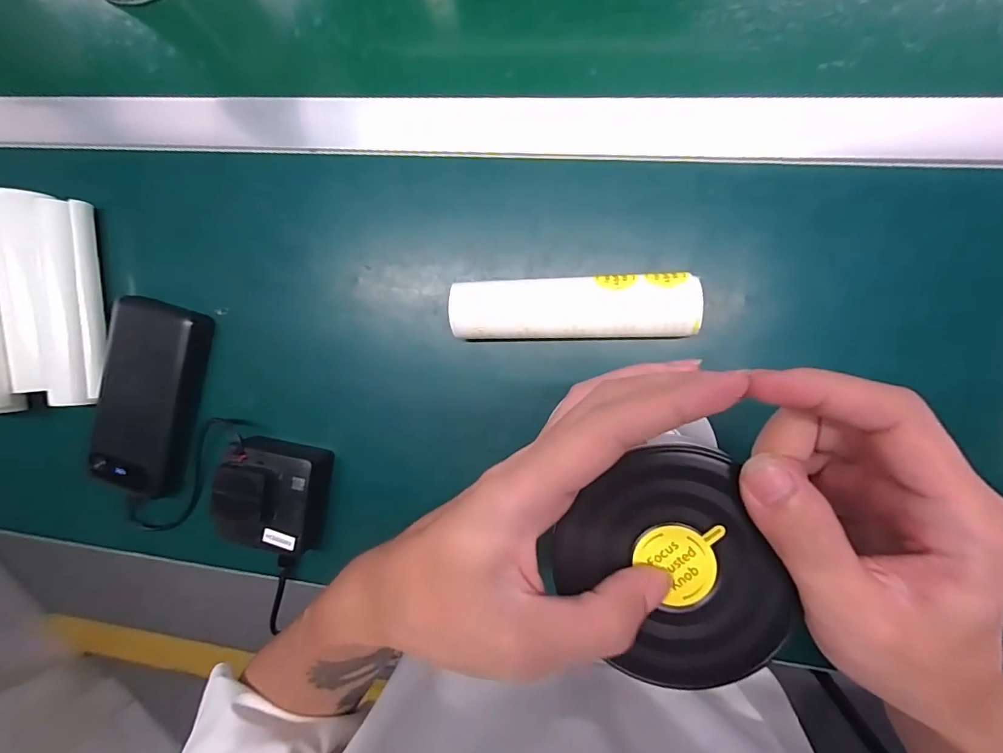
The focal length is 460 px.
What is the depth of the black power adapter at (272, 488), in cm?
34.8
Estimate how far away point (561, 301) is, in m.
0.295
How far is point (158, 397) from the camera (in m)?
0.362
